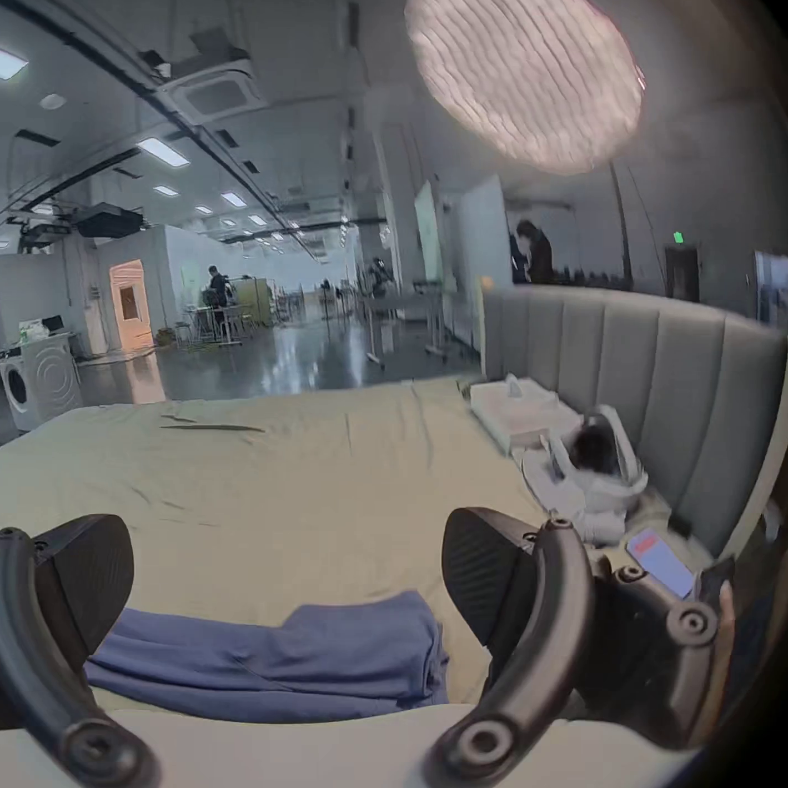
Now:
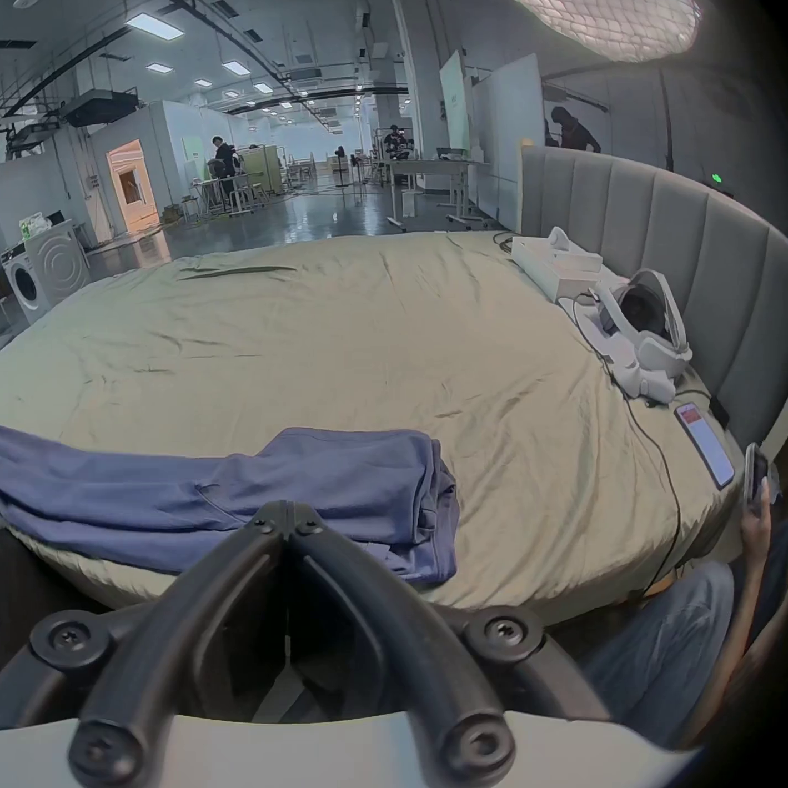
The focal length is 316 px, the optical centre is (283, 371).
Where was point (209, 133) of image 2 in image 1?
[206, 261]
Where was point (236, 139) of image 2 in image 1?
[231, 267]
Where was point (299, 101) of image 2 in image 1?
[289, 233]
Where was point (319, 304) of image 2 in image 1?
[280, 474]
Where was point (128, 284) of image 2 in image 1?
[111, 420]
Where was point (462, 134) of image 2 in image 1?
[436, 263]
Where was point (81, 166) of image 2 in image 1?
[85, 276]
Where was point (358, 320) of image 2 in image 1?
[312, 494]
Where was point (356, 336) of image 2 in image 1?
[308, 512]
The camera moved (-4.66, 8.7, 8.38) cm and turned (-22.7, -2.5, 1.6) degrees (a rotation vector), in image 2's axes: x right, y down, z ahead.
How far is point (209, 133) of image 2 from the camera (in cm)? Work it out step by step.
Match in image 1: (206, 261)
Lens distortion: too large to triangulate
Depth ≈ 571.0 cm
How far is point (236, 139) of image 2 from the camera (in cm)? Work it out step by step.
Match in image 1: (231, 267)
Lens distortion: too large to triangulate
Depth ≈ 563.8 cm
